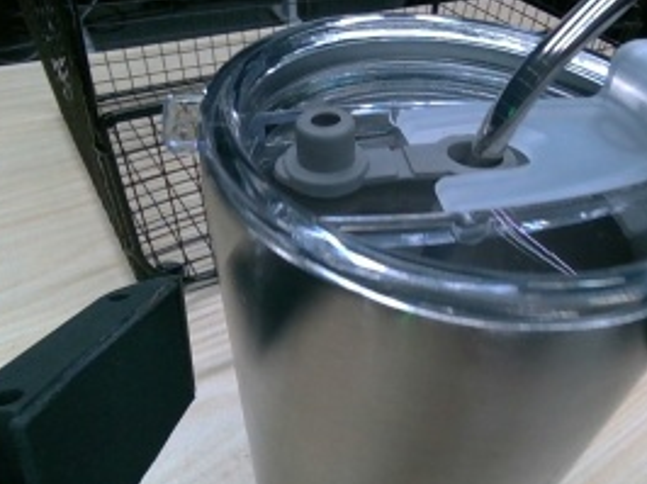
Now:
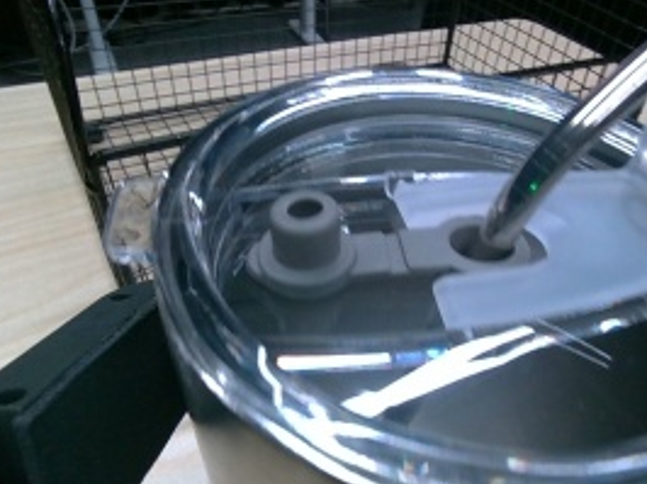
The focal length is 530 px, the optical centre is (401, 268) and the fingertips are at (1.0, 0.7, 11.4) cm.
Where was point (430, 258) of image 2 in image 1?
[432, 165]
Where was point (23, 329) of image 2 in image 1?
[34, 293]
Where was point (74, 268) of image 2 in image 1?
[77, 238]
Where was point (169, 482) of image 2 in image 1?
[184, 429]
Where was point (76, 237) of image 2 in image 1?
[77, 208]
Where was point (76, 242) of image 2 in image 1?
[78, 213]
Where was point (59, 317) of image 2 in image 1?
[66, 286]
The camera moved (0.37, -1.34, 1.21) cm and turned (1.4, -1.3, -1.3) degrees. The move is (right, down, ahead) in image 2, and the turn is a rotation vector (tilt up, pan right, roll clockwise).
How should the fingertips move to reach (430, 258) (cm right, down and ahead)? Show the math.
Match in image 1: (432, 165)
Lens distortion: small
Without the rotation = (432, 165) rotated by (-1.4, 1.3, 1.3) degrees = (446, 179)
Disparity in y = 179 - 258 = -79 px
Pixels from centre = 179 - 268 = -89 px
Depth = (focal length * move down - pixels from centre * move ahead) / disparity = (530 * (-1.34) - (-89) * 1.21) / (-79) = (-710.2 - (-107.69)) / (-79) = -602.51 / (-79) = 7.6 cm
Right of the camera = (x - centre x) * depth / focal length = (430 - 401) * 7.6 / 530 = 0.4 cm
Down from the camera = (y - centre y) * depth / focal length = (258 - 268) * 7.6 / 530 = -0.1 cm
Offset = (right, down, depth) - fingertips = (0.4, -0.1, 7.6) - (1.0, 0.7, 11.4) = (-0.6, -0.8, -3.8) cm
Between the fingers? no
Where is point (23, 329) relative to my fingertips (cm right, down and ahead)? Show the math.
Match in image 1: (34, 293)
Lens distortion: small
Without the rotation = (34, 293) rotated by (-1.4, 1.3, 1.3) degrees = (50, 297)
Disparity in y = 297 - 329 = -32 px
Pixels from centre = 297 - 268 = 29 px
Depth = (focal length * move down - pixels from centre * move ahead) / disparity = (530 * (-1.34) - 29 * 1.21) / (-32) = (-710.2 - 35.09) / (-32) = -745.29 / (-32) = 23.3 cm
Right of the camera: about -16.8 cm
Down from the camera: about 2.7 cm
Offset = (right, down, depth) - fingertips = (-16.8, 2.7, 23.3) - (1.0, 0.7, 11.4) = (-17.8, 2.0, 11.9) cm
Between the fingers? no
